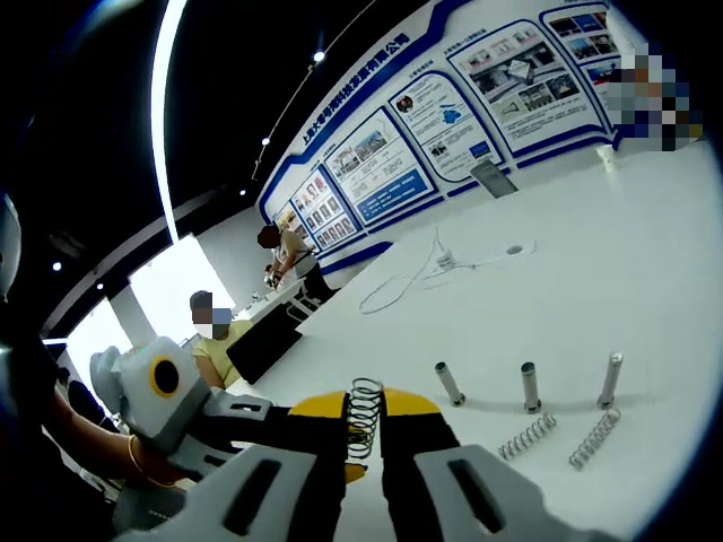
1. Work out how far the pins @ x=529, y=387 is from the camera's viewpoint. Round it. Say it as you would aloud.
fourteen centimetres
2. please estimate depth for the spot at x=540, y=239
Round it. Say it as you would aloud.
thirty-nine centimetres
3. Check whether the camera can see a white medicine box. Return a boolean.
false
4. i need the depth for the spot at x=444, y=146
Round it. Say it as you would aloud.
one hundred eighty-seven centimetres
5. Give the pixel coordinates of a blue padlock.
no blue padlock in view
